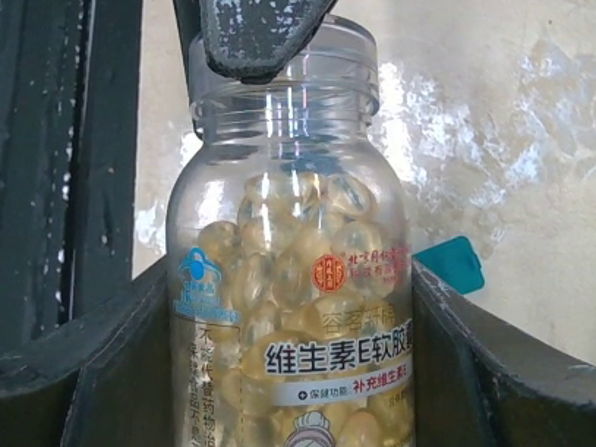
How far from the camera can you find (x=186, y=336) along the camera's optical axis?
10.9cm

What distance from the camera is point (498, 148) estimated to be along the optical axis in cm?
34.9

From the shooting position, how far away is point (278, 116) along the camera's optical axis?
104 mm

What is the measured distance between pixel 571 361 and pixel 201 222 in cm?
6.5

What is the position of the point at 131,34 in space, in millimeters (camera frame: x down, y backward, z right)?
(-129, -386, -114)

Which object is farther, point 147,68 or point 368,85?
point 147,68

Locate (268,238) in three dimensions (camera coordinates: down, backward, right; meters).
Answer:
(0.003, -0.102, -0.005)

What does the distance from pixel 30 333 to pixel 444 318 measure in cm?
29.2

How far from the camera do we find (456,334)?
94mm

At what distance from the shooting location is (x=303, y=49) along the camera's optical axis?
10.2 centimetres

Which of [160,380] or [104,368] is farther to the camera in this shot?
[160,380]

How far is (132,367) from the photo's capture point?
9.3 cm

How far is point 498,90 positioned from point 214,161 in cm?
29.8

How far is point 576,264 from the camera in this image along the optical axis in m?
0.327

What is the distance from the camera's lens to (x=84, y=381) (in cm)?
7.3

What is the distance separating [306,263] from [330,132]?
25 mm

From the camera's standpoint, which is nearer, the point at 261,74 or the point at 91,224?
the point at 261,74

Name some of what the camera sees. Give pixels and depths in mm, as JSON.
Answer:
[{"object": "strip", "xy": [450, 266], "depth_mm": 293}]
